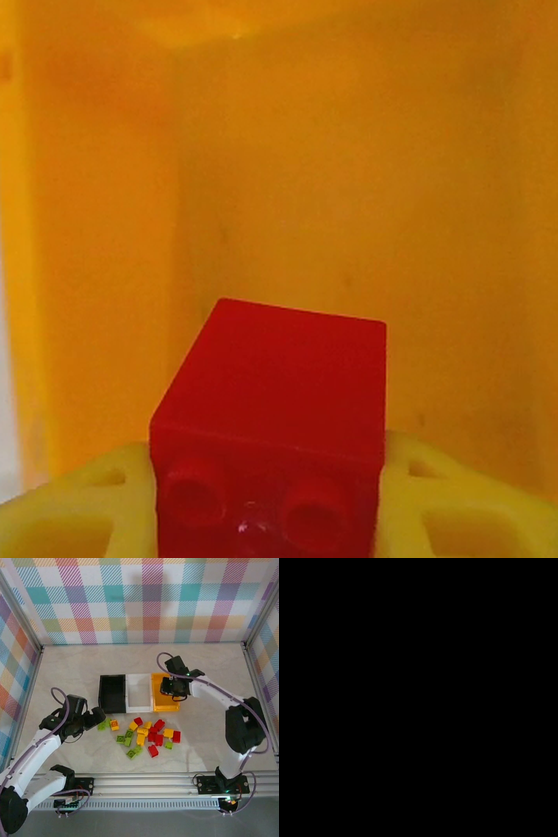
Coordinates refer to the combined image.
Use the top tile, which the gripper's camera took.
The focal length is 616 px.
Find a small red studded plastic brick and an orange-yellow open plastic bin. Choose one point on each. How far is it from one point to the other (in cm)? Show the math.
Small red studded plastic brick: at (269, 418), depth ~ 8.1 cm
Orange-yellow open plastic bin: at (75, 183), depth ~ 14.5 cm
Offset across the image ~ 5.8 cm
Depth offset = 14.5 - 8.1 = 6.4 cm
Straight-line distance = sqrt(offset across the image**2 + depth offset**2) = sqrt(5.8**2 + 6.4**2) = 8.6 cm
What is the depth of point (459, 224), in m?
0.174
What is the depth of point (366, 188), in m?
0.181
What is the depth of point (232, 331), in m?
0.101
